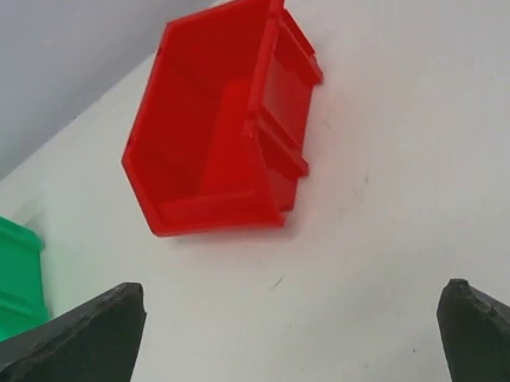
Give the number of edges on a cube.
Twelve edges
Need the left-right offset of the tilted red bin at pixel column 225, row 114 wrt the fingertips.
Left: 0.056 metres.
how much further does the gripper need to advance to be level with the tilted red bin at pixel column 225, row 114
0.289 metres.
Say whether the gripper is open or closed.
It is open
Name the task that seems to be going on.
Unclear, possibly sorting into coloured bins
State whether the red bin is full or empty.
The red bin looks empty.
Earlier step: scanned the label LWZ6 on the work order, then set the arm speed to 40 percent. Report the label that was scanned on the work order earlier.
The label scanned on the work order was LWZ6.
